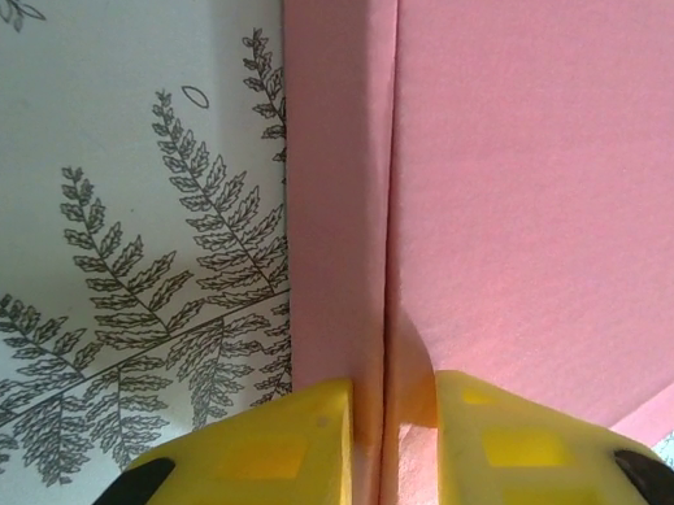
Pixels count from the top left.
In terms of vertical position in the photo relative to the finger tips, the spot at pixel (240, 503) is further down.
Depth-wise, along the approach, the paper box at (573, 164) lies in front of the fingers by 4 cm.
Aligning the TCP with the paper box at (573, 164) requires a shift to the right.
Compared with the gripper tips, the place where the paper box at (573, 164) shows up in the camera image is higher.
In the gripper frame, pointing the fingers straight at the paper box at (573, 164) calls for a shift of 4 cm right and 3 cm up.
